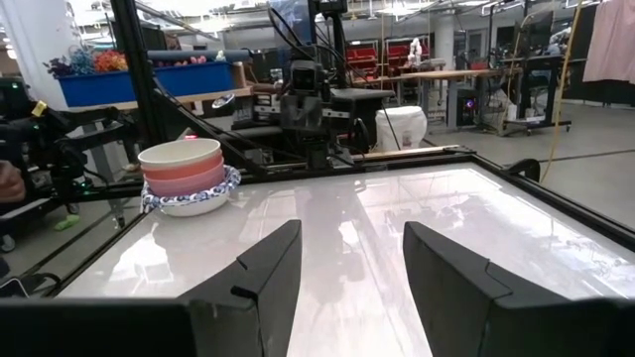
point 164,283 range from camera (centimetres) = 44.3
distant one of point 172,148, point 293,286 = point 172,148
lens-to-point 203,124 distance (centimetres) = 79.5
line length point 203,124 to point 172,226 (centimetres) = 28.9
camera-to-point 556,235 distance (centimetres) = 47.6
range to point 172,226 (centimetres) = 61.7
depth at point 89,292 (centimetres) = 43.3
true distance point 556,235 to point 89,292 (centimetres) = 66.8
